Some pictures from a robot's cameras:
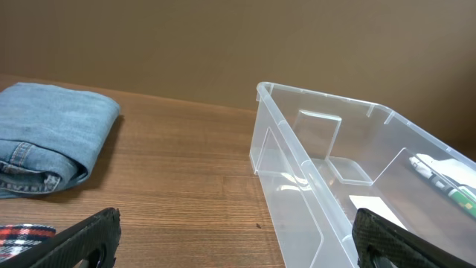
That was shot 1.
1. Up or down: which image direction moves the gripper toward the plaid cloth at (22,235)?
Down.
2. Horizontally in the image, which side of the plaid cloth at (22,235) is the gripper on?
Right.
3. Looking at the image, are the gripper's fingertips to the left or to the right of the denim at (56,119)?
Right.
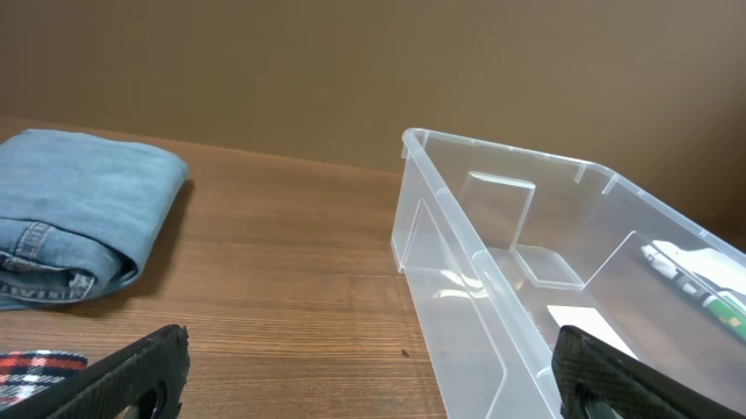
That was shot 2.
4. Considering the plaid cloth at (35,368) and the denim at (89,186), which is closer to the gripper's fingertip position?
The plaid cloth.
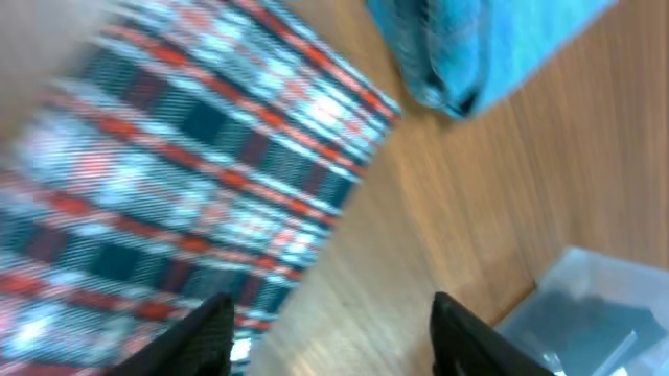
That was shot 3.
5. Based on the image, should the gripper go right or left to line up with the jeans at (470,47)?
Right.
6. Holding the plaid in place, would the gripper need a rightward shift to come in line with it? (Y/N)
N.
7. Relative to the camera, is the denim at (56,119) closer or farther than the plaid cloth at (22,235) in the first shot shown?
Farther.
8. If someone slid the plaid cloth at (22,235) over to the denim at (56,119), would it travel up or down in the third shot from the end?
Up.
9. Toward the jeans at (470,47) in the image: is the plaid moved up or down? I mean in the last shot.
Up.
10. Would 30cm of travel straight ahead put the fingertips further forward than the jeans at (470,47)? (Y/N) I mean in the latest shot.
Y.
